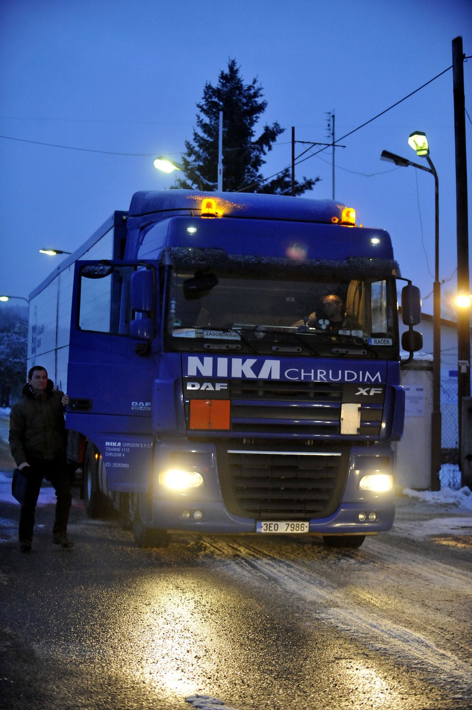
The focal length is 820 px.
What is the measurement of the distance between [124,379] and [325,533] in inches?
96.8

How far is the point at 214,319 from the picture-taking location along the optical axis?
7.66 meters

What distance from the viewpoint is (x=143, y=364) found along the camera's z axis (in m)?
7.95

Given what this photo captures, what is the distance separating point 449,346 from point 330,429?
137 feet

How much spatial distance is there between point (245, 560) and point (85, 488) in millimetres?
3547

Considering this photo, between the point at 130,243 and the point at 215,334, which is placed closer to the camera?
the point at 215,334

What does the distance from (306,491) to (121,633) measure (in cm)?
276

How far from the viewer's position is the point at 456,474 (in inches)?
645

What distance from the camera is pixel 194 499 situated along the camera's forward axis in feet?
24.5

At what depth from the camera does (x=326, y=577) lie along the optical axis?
721cm

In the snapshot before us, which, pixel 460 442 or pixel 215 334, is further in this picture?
pixel 460 442

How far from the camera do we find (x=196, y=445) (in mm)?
7562

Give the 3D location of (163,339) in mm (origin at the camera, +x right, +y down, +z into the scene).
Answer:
(-670, -144, 7602)

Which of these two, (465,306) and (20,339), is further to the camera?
(20,339)

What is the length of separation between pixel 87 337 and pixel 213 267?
165 cm

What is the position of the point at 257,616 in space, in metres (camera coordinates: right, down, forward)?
(0.16, 1.87, 5.85)

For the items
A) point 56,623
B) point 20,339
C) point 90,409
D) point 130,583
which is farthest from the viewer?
point 20,339

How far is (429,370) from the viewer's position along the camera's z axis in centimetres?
1456

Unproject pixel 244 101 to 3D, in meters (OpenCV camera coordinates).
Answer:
(0.53, -14.94, 48.25)

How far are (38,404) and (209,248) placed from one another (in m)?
2.47

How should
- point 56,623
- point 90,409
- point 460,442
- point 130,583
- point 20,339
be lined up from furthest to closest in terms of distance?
1. point 20,339
2. point 460,442
3. point 90,409
4. point 130,583
5. point 56,623

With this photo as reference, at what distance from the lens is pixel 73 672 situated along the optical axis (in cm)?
459

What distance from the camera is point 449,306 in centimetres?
7312
